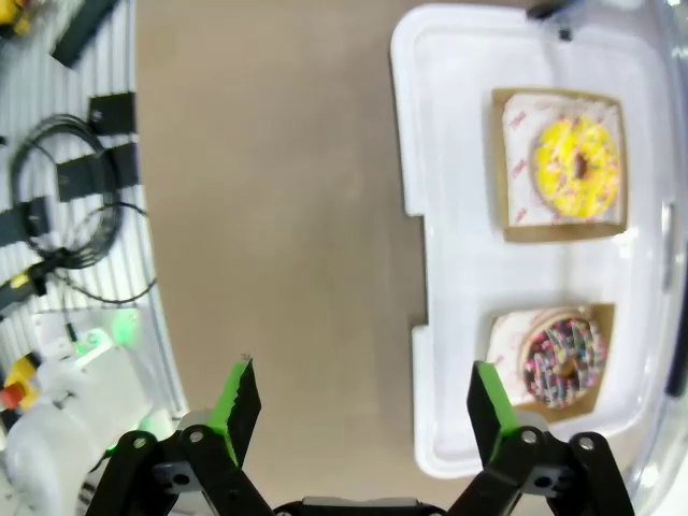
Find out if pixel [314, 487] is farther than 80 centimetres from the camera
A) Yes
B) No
B
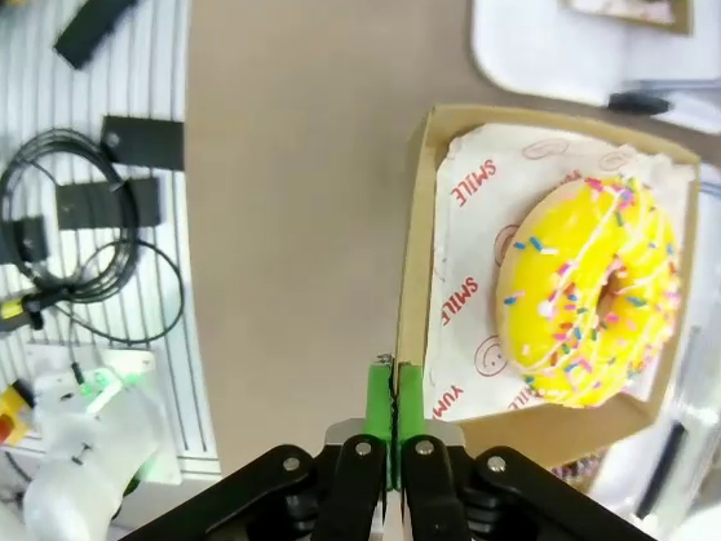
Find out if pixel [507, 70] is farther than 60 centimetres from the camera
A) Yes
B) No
B
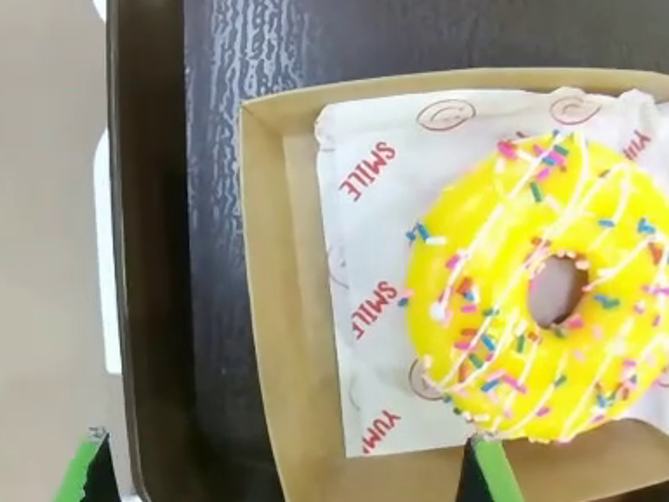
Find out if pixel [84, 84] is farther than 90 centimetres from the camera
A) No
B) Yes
A
